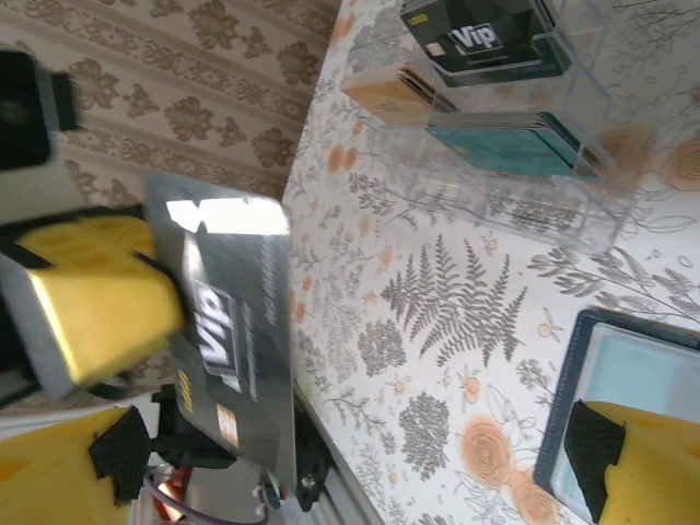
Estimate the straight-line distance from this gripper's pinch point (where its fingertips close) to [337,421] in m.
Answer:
0.361

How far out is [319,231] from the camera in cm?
54.8

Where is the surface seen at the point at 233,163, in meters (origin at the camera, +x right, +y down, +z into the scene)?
(-0.195, -0.161, 0.696)

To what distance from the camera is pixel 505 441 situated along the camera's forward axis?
26.6 cm

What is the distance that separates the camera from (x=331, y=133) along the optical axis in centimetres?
57.0

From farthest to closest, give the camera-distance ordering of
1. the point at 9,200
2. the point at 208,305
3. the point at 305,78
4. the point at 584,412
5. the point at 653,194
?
the point at 305,78 > the point at 653,194 > the point at 9,200 > the point at 208,305 > the point at 584,412

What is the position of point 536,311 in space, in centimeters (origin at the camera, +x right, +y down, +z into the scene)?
(11.4, 3.1, 26.5)

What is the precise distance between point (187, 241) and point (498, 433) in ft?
0.791

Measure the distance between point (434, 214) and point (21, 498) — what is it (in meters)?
0.334

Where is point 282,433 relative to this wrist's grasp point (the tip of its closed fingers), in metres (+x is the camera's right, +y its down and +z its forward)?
(-0.020, 0.009, 0.018)

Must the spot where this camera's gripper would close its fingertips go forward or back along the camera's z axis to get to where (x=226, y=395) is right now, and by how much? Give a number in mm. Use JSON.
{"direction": "forward", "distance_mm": 28}

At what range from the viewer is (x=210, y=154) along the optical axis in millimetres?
676

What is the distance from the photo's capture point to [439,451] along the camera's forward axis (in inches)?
12.24

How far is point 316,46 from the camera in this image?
2.288ft

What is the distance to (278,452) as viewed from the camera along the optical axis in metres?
0.115

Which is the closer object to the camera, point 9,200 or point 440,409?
point 9,200

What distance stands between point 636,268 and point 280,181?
1.987 feet

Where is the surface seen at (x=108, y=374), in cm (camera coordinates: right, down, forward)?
(-7.0, 3.2, 12.2)

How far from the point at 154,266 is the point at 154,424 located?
356 mm

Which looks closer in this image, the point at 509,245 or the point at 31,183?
the point at 31,183

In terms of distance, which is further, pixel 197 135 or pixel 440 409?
pixel 197 135

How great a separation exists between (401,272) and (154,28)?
0.508m

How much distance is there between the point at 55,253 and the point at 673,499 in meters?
0.158

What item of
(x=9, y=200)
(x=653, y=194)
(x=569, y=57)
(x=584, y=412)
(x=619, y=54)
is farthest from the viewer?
(x=619, y=54)

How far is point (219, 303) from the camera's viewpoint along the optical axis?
10.9 cm

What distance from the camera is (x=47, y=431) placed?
0.079 metres

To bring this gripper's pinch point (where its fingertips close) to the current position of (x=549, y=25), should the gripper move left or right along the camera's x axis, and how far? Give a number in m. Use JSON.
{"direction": "right", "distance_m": 0.084}
